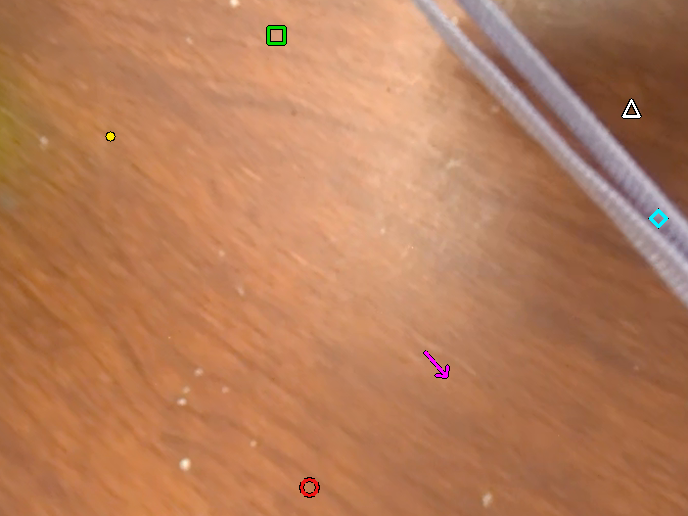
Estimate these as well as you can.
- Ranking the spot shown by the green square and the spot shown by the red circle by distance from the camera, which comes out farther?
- The spot shown by the green square
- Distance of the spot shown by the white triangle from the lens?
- About 10.3cm
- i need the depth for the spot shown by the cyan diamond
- About 9.6cm
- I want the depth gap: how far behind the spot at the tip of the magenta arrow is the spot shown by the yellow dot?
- About 3.7cm
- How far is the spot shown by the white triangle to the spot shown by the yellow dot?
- About 9.6cm
